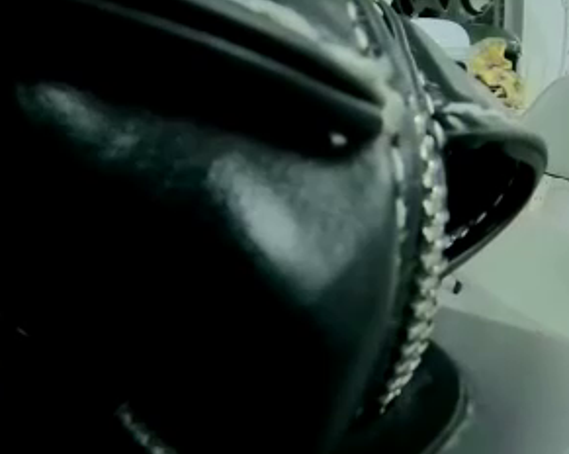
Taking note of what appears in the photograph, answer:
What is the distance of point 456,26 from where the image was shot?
0.660m

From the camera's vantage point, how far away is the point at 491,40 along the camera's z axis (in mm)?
755

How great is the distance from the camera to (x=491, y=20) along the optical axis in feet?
3.405

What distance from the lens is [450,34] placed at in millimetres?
657
